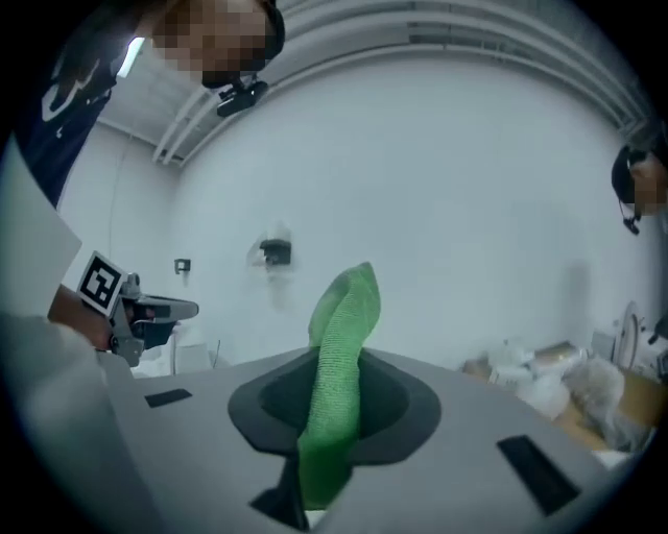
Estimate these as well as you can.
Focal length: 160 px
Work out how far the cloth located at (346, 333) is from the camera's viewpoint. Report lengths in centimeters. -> 9.6
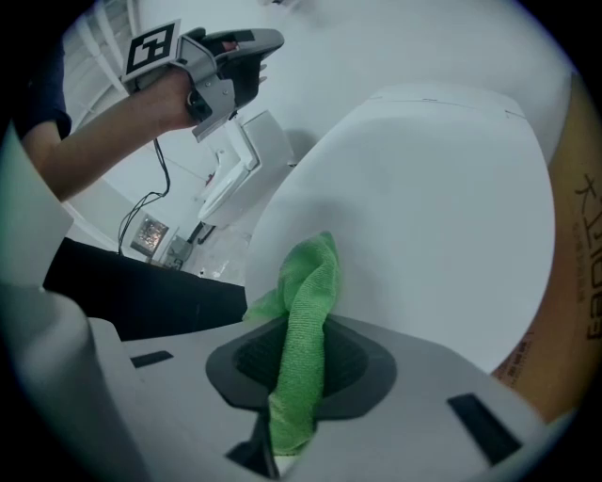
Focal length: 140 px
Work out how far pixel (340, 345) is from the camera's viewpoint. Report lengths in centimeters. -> 7.2
